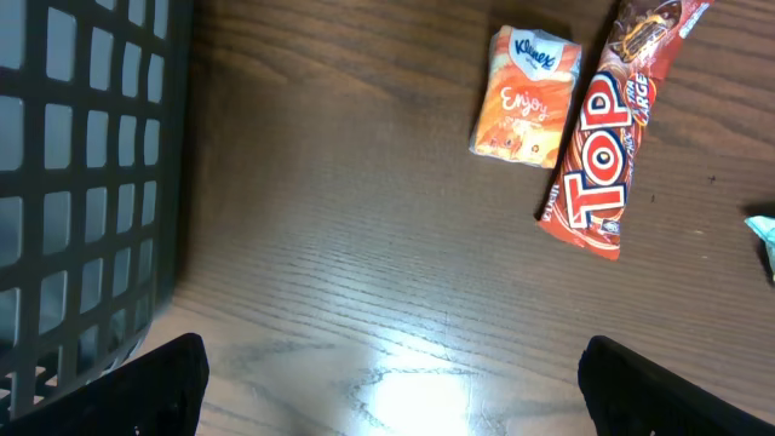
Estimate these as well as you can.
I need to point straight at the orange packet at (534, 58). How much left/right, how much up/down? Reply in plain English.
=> 84 mm right and 56 mm up should do it.
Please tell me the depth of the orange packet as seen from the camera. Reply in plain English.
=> Its depth is about 226 mm.
